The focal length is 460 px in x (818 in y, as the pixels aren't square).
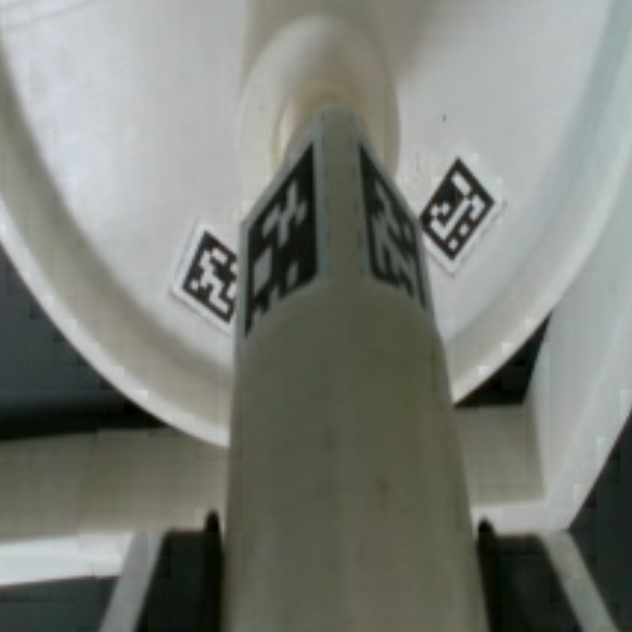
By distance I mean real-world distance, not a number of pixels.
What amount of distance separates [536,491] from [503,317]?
2.36 inches

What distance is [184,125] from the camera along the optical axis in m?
0.147

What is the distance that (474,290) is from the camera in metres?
0.186

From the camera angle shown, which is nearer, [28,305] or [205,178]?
[205,178]

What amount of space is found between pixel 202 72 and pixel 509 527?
0.583 ft

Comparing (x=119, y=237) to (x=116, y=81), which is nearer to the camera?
(x=116, y=81)

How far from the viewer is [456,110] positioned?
0.150 m

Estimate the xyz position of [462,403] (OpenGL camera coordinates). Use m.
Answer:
(0.070, -0.023, -0.223)

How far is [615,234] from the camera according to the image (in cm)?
15.8

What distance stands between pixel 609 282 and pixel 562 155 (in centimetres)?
3.1

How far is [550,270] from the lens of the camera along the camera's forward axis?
171 mm

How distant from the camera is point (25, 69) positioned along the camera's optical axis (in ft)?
0.441

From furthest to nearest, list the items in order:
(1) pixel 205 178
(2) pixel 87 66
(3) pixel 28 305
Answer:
(3) pixel 28 305
(1) pixel 205 178
(2) pixel 87 66

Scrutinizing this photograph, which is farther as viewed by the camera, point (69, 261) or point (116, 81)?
point (69, 261)

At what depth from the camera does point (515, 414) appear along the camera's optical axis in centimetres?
22.4

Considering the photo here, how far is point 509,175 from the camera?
163mm

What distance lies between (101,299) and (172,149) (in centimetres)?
4.7

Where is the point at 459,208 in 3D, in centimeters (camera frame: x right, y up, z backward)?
(5.2, 2.2, -16.8)

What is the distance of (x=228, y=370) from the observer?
0.199 m

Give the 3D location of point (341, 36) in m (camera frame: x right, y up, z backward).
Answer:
(0.006, 0.039, -0.115)

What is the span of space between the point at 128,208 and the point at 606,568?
0.319 metres

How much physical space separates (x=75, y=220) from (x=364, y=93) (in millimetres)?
103

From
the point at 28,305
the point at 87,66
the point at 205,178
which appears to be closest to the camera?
the point at 87,66
